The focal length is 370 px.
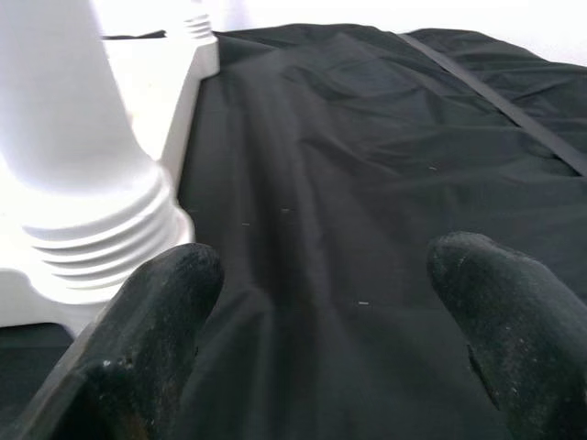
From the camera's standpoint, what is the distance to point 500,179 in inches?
9.36

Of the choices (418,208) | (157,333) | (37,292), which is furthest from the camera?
(418,208)

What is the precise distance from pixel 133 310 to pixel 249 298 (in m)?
0.099

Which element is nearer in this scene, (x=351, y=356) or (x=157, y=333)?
(x=157, y=333)

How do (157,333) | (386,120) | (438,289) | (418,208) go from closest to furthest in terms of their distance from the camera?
1. (157,333)
2. (438,289)
3. (418,208)
4. (386,120)

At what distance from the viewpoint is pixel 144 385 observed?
0.197 ft

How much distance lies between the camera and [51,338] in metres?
0.143

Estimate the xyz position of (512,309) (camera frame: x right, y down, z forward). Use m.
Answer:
(0.041, 0.018, 0.070)

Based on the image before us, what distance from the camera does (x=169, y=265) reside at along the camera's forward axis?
8.0cm

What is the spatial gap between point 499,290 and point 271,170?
0.646 ft

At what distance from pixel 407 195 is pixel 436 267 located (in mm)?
140

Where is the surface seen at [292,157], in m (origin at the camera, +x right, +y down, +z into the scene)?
(-0.001, -0.042, 0.268)

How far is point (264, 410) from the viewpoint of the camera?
122mm

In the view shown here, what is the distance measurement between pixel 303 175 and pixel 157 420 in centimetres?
19.6

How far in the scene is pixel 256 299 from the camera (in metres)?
0.162

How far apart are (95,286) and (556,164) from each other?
28.3cm

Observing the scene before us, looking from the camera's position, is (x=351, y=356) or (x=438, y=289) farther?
(x=351, y=356)

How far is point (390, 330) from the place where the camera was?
0.482 feet

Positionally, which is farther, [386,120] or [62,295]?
[386,120]

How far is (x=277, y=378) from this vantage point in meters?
0.133

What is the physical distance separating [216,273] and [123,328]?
0.036m

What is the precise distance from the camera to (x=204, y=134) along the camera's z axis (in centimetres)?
30.2

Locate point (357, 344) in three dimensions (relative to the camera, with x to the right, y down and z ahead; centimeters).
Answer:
(2.4, 5.0, 14.2)
